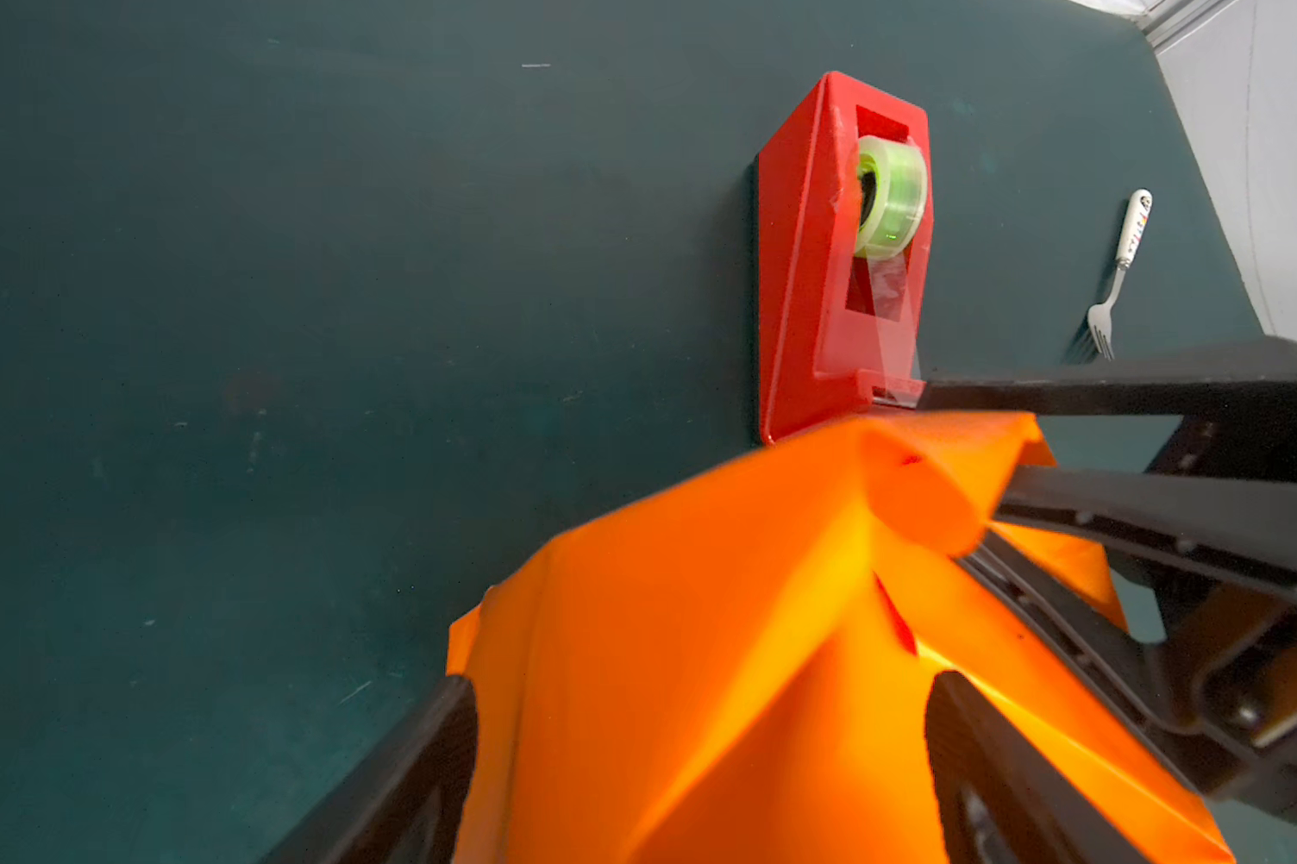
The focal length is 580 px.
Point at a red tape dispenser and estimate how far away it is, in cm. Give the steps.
Position in the image: (805, 287)
Opposite edges: (759, 258), (928, 258)
Size in the image = 928 - 759 = 169 px
Real size ≈ 7.6 cm
Depth = focal length * real size / size in the image = 580 * 7.6 / 169 = 26.1 cm
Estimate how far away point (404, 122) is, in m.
0.240
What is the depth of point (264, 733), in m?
0.174
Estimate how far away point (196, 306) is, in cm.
19.4
